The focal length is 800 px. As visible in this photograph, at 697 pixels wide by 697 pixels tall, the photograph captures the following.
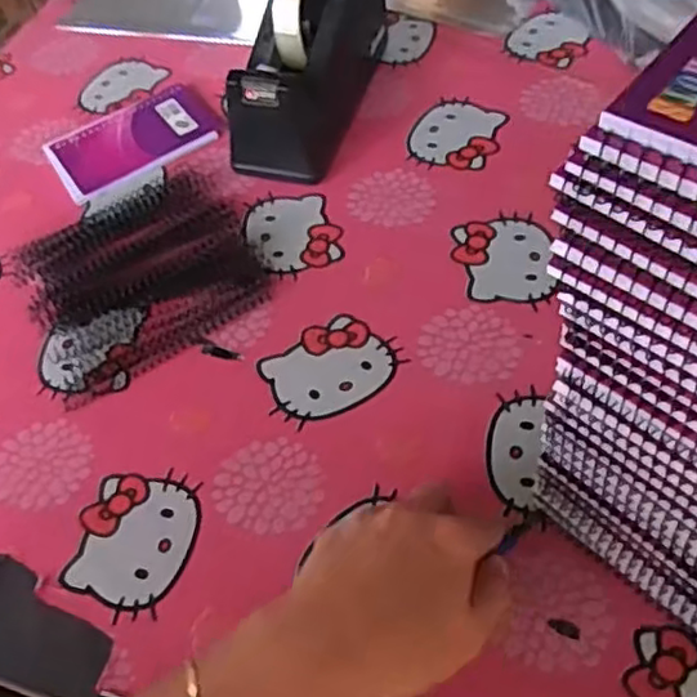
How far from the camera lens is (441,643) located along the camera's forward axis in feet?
1.10

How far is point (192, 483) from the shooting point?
1.606 ft

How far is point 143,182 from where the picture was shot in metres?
0.66

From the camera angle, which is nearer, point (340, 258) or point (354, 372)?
point (354, 372)

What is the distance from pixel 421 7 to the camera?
39.36 inches

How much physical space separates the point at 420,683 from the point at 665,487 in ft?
0.43

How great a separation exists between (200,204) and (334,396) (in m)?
0.21

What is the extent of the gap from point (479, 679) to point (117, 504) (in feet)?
0.77

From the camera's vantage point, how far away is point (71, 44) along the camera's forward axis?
80.1 cm

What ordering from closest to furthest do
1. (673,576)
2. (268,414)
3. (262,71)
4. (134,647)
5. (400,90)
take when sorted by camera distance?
(673,576)
(134,647)
(268,414)
(262,71)
(400,90)

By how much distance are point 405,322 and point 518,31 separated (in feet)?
1.17

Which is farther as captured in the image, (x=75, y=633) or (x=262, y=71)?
(x=262, y=71)

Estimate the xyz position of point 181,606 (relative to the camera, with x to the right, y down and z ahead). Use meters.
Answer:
(-0.094, 0.144, 0.446)

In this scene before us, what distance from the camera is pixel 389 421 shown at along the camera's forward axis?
0.50m

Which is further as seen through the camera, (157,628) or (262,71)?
(262,71)

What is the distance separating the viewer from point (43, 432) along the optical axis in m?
0.52

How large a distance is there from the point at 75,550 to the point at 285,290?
0.23 m

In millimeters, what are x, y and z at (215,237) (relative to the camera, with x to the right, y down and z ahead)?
(-101, -85, 606)

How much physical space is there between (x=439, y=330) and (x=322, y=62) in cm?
23.4

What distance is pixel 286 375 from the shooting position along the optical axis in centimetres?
53.2

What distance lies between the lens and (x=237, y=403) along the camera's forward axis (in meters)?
0.52

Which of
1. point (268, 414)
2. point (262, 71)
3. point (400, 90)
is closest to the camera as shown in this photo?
point (268, 414)

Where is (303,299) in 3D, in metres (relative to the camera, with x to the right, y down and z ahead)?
(-0.032, -0.035, 0.570)
